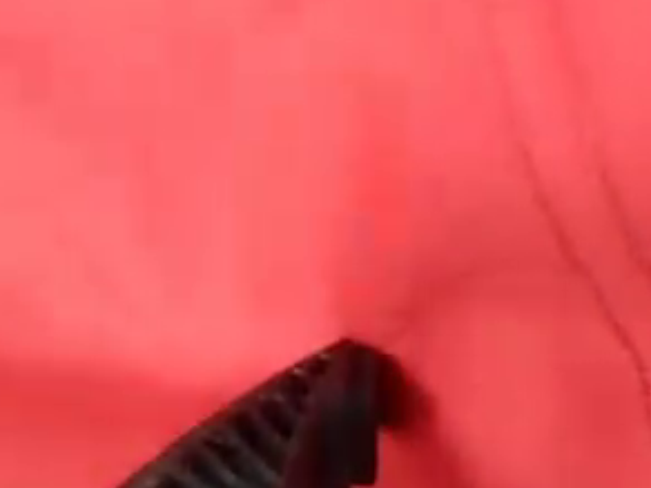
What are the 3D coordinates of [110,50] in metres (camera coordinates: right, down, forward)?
(-0.028, -0.026, 0.138)

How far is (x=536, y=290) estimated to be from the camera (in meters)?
0.125

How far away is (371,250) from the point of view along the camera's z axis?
13.2cm

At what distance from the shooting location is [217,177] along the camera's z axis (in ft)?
0.453

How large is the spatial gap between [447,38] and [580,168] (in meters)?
0.023

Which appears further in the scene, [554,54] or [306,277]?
[306,277]

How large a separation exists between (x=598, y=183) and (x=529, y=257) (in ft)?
0.045

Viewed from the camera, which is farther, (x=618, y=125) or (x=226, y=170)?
(x=226, y=170)

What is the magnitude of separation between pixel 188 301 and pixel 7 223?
0.029 metres

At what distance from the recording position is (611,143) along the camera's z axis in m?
0.113

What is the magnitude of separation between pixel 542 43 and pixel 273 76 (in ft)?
0.118

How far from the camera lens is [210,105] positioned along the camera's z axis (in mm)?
136

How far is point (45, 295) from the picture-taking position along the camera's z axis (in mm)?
151

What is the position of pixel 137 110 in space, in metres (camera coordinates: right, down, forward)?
(-0.025, -0.018, 0.140)

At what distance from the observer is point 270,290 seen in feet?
0.456

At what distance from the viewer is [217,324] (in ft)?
0.470

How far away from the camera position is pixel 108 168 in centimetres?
14.3

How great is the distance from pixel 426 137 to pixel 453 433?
0.039 m

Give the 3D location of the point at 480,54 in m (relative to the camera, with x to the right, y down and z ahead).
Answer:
(0.018, -0.023, 0.119)

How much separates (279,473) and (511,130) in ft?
0.156
